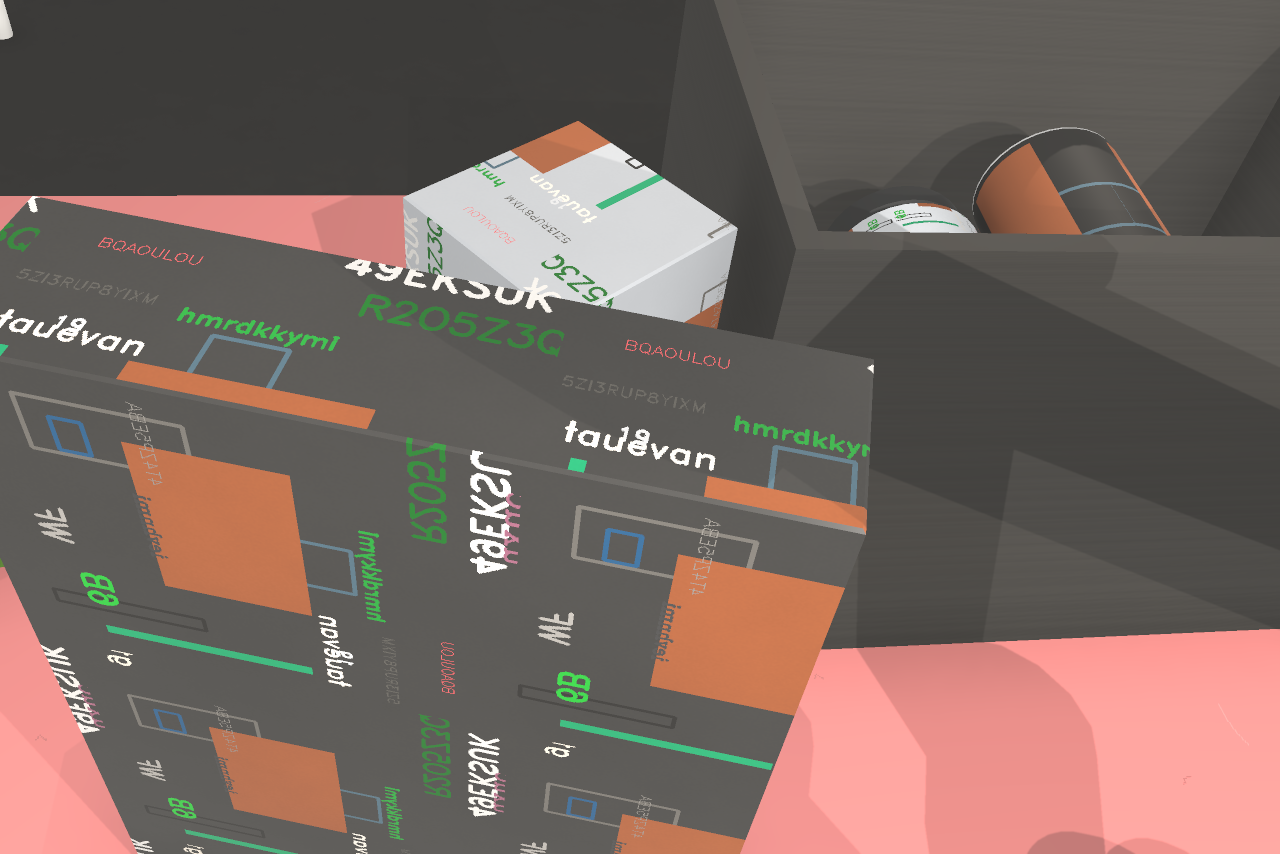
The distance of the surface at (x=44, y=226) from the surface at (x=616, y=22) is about 201.9 cm.
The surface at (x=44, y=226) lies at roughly 26.7 cm from the camera.
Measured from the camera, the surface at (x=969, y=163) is 57.4 cm away.
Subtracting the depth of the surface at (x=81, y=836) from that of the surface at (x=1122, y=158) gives 15.4 cm.
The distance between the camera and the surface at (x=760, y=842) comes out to 45.5 cm.
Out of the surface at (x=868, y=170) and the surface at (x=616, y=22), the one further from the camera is the surface at (x=616, y=22).
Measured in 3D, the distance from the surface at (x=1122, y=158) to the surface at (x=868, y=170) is 12.8 cm.
